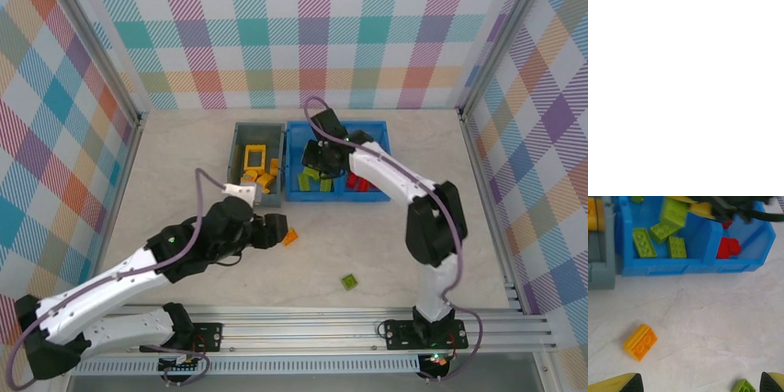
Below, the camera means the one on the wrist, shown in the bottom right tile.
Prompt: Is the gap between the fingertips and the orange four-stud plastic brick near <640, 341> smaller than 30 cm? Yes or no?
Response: Yes

